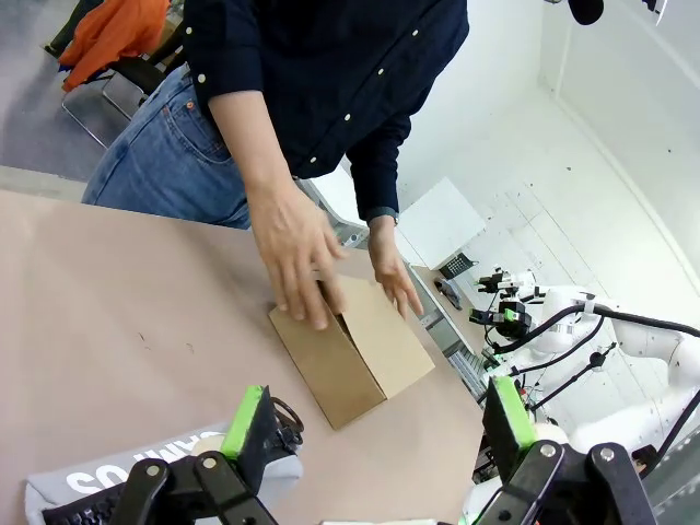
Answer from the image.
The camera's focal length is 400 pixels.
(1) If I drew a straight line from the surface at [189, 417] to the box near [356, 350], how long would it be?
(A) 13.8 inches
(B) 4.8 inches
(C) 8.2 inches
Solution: C
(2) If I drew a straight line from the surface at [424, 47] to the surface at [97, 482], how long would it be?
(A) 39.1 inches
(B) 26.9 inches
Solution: B
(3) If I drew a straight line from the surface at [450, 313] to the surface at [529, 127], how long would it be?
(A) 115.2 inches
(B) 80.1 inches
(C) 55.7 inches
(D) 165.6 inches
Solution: B
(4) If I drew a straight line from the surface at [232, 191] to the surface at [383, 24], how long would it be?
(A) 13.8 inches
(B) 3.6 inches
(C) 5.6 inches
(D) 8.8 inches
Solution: A
